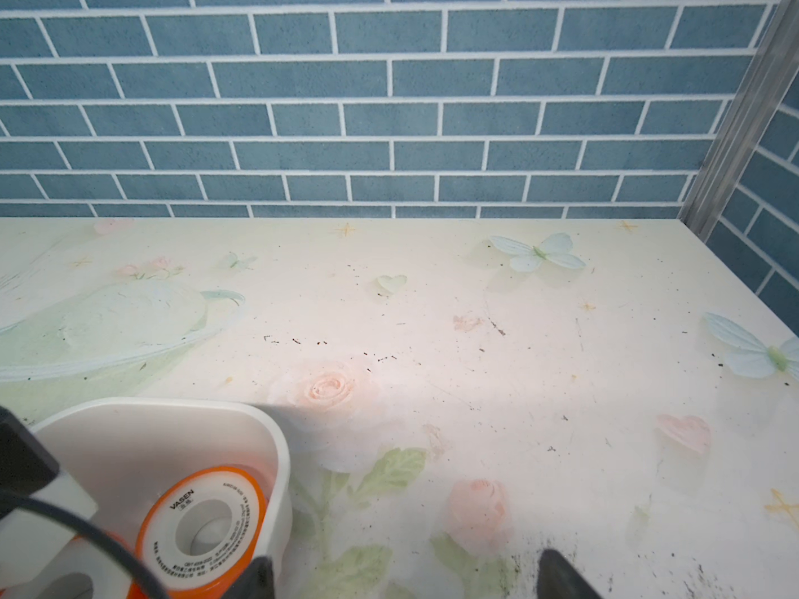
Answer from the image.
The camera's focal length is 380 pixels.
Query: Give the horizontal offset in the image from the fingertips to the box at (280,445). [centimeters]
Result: 6.5 cm left, approximately.
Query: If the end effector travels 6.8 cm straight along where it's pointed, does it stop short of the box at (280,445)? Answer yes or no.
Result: yes
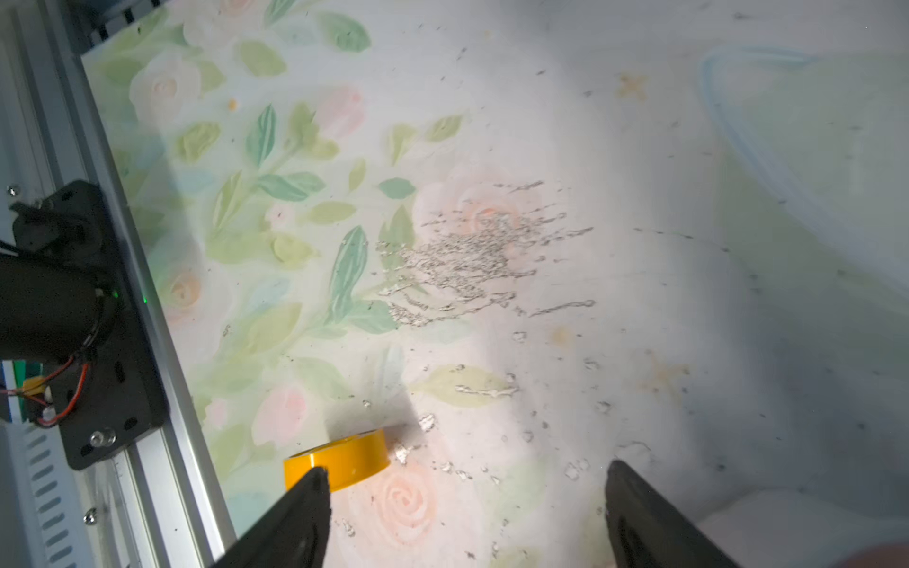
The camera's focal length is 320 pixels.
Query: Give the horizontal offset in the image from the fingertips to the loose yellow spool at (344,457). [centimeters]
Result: 6.0 cm left, approximately.
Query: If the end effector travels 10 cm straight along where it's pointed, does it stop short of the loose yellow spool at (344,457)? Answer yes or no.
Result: no
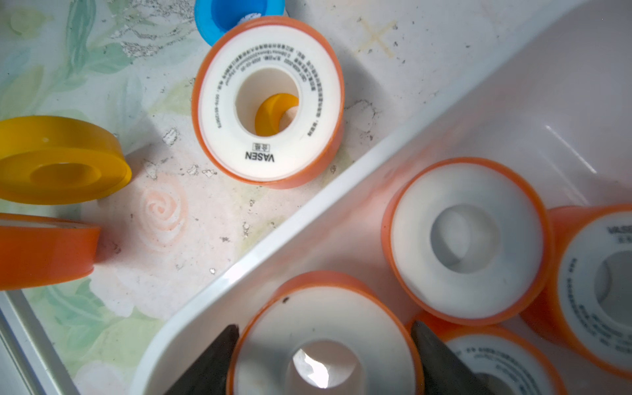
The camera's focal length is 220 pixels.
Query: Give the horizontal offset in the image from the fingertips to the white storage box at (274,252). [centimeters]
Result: 1.7 cm left, approximately.
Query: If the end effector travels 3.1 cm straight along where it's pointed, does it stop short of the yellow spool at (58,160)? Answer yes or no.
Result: yes
